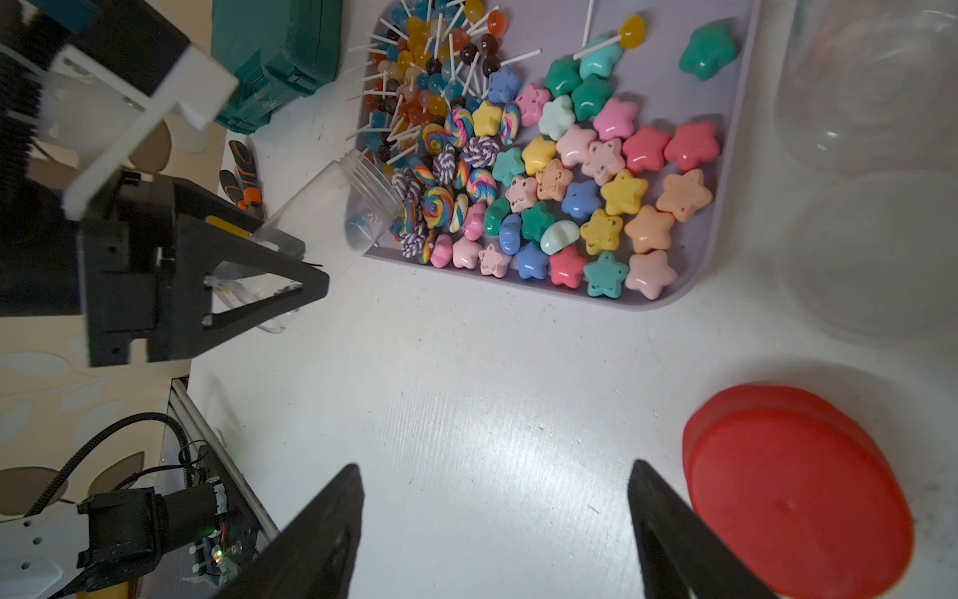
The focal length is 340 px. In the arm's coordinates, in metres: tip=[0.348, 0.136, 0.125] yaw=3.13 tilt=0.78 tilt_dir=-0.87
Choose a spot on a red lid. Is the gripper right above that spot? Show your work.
Red lid: at (793, 487)
Going straight down, the gripper lands at: (600, 406)
Gap right in the image: about 0.078 m
Gap up in the image: about -0.013 m
Image right, in the arm's axes = (cos(yaw), sin(yaw)) = (cos(3.13), sin(3.13)) = (-1.000, 0.012)
Image up, in the arm's axes = (-sin(yaw), cos(yaw)) = (-0.012, -1.000)
Move = gap right * image right + gap up * image up = 0.078 * (-1.000, 0.012) + (-0.013) * (-0.012, -1.000) = (-0.078, 0.014) m
Goal = tip + move = (0.348, 0.136) + (-0.078, 0.014) = (0.270, 0.150) m
Length of the move = sqrt((-0.078)^2 + 0.014^2) = 0.079 m
Lined up (within 0.02 m)? 0.079 >= 0.02, so no
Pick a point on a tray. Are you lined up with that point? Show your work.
Tray: at (673, 98)
Going straight down, the gripper lands at: (600, 406)
Gap right in the image: about 0.044 m
Gap up in the image: about 0.156 m
Image right, in the arm's axes = (cos(yaw), sin(yaw)) = (cos(3.13), sin(3.13)) = (-1.000, 0.012)
Image up, in the arm's axes = (-sin(yaw), cos(yaw)) = (-0.012, -1.000)
Move = gap right * image right + gap up * image up = 0.044 * (-1.000, 0.012) + 0.156 * (-0.012, -1.000) = (-0.046, -0.155) m
Goal = tip + move = (0.348, 0.136) + (-0.046, -0.155) = (0.302, -0.019) m
Length of the move = sqrt((-0.046)^2 + (-0.155)^2) = 0.162 m
Lined up (within 0.02 m)? 0.162 >= 0.02, so no
